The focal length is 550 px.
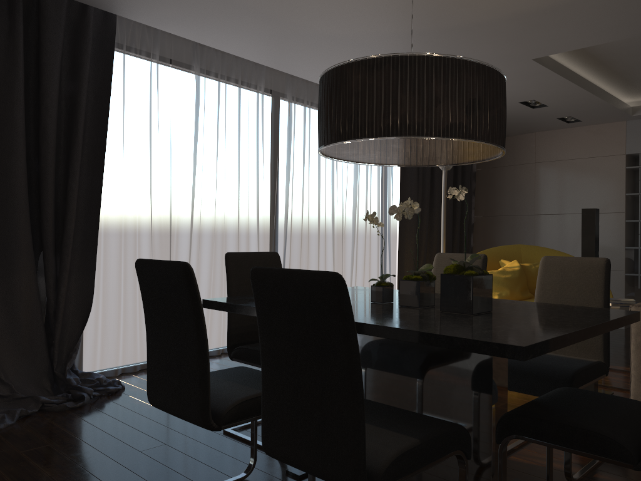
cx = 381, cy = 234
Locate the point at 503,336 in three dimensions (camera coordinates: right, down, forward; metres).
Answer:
(0.37, 0.30, 1.65)

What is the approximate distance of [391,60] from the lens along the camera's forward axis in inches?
79.1

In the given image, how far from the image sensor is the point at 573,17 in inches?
141

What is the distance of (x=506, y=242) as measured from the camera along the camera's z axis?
772cm

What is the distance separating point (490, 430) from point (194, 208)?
3.42 m

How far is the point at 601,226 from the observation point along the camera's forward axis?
6.79 m

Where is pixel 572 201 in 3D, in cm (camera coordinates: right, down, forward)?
(244, -43, 703)

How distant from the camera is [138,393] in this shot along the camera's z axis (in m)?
3.68

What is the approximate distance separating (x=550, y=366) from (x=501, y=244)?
5427mm

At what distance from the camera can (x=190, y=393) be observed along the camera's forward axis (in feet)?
6.05

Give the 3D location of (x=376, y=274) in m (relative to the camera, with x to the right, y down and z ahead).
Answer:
(-0.06, 0.48, 6.74)

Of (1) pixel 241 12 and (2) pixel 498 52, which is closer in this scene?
(1) pixel 241 12

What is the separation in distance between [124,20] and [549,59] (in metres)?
3.40

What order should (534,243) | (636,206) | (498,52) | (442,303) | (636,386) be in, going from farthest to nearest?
(534,243) → (636,206) → (498,52) → (636,386) → (442,303)

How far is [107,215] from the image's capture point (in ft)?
13.4

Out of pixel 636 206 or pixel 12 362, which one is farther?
pixel 636 206

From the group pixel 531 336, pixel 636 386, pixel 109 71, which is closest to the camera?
pixel 531 336

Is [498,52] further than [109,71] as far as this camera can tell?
Yes

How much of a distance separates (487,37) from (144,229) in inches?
116

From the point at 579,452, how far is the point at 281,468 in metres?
1.40

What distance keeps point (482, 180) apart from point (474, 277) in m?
6.15

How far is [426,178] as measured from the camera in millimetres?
7048

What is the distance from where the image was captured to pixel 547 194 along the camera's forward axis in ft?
23.8
